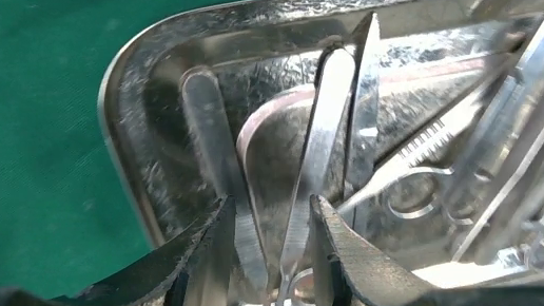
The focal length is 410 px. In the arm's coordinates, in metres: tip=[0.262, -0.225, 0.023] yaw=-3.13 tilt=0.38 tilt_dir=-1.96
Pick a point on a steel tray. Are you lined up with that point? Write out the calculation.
Steel tray: pixel (120, 114)
Going straight down, the gripper lands at: (270, 186)
Gap right in the image ≈ -0.048 m
Gap up in the image ≈ 0.034 m
Image right, in the arm's axes = (cos(yaw), sin(yaw)) = (cos(-3.13), sin(-3.13)) = (-1.000, -0.012)
Image up, in the arm's axes = (-sin(yaw), cos(yaw)) = (0.012, -1.000)
Move = gap right × image right + gap up × image up = -0.048 × (-1.000, -0.012) + 0.034 × (0.012, -1.000) = (0.048, -0.033) m
Goal = tip + move = (0.262, -0.225) + (0.048, -0.033) = (0.310, -0.258) m
Distance to move = √(0.048² + (-0.033)²) = 0.058 m
Lined up (within 0.02 m)? 0.058 ≥ 0.02, so no
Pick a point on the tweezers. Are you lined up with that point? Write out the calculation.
Tweezers: pixel (304, 183)
Going straight down, the gripper lands at: (270, 186)
Gap right in the image ≈ 0.013 m
Gap up in the image ≈ 0.001 m
Image right, in the arm's axes = (cos(yaw), sin(yaw)) = (cos(-3.13), sin(-3.13)) = (-1.000, -0.012)
Image up, in the arm's axes = (-sin(yaw), cos(yaw)) = (0.012, -1.000)
Move = gap right × image right + gap up × image up = 0.013 × (-1.000, -0.012) + 0.001 × (0.012, -1.000) = (-0.013, -0.001) m
Goal = tip + move = (0.262, -0.225) + (-0.013, -0.001) = (0.249, -0.226) m
Distance to move = √((-0.013)² + (-0.001)²) = 0.013 m
Lined up (within 0.02 m)? 0.013 < 0.02, so yes
